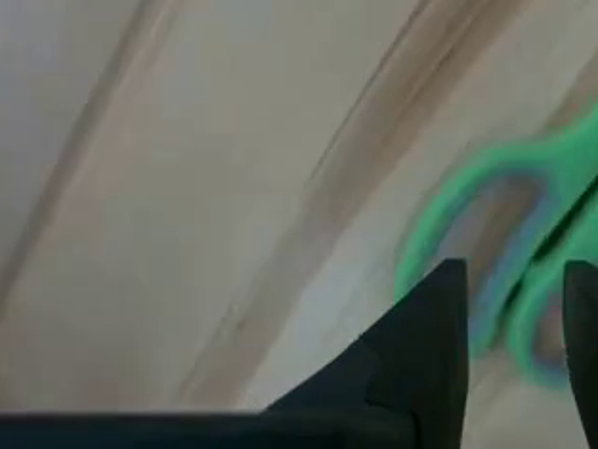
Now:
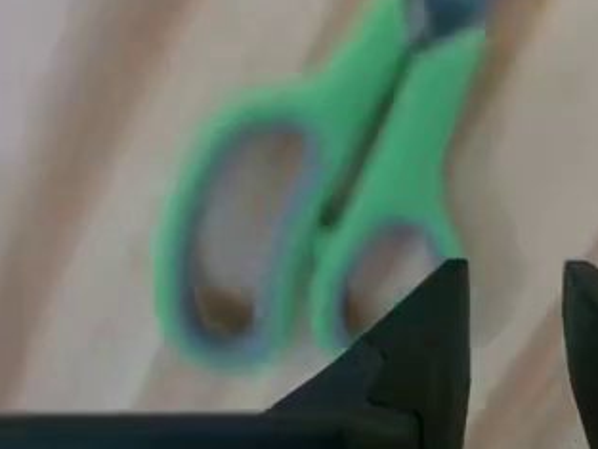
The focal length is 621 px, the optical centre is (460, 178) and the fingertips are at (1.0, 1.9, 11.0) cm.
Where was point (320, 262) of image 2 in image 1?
[530, 290]
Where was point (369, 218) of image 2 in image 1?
[575, 256]
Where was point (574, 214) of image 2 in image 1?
out of view
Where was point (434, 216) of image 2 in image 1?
out of view
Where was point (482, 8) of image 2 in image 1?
out of view
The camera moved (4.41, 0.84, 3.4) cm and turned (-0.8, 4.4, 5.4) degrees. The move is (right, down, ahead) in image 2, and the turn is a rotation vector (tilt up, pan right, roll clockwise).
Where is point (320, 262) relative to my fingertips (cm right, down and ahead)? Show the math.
Match in image 1: (530, 290)
Lens distortion: small
With the camera's turn undone = (530, 290) rotated by (0.8, -4.4, -5.4) degrees = (492, 276)
Shift in x = 492 - 320 = 172 px
Pixels from centre = 492 - 460 = 32 px
Depth = (focal length × move right - pixels from centre × move ahead) / shift = (621 × 4.41 - 32 × 3.4) / 172 = (2738.61 - 108.8) / 172 = 2629.81 / 172 = 15.3 cm
Right of the camera = (x - centre x) × depth / focal length = (320 - 460) × 15.3 / 621 = -3.4 cm
Down from the camera = (y - centre y) × depth / focal length = (262 - 178) × 15.3 / 621 = 2.1 cm
Offset = (right, down, depth) - fingertips = (-3.4, 2.1, 15.3) - (1.0, 1.9, 11.0) = (-4.4, 0.2, 4.3) cm
Would the fingertips close on that exact spot? no
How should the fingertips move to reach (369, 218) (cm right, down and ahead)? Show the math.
Match in image 1: (575, 256)
Lens distortion: small
With the camera's turn undone = (575, 256) rotated by (0.8, -4.4, -5.4) degrees = (533, 238)
Shift in x = 533 - 369 = 164 px
Pixels from centre = 533 - 460 = 73 px
Depth = (focal length × move right - pixels from centre × move ahead) / shift = (621 × 4.41 - 73 × 3.4) / 164 = (2738.61 - 248.2) / 164 = 2490.41 / 164 = 15.2 cm
Right of the camera = (x - centre x) × depth / focal length = (369 - 460) × 15.2 / 621 = -2.2 cm
Down from the camera = (y - centre y) × depth / focal length = (218 - 178) × 15.2 / 621 = 1.0 cm
Offset = (right, down, depth) - fingertips = (-2.2, 1.0, 15.2) - (1.0, 1.9, 11.0) = (-3.2, -0.9, 4.2) cm
Would the fingertips close on that exact spot? no
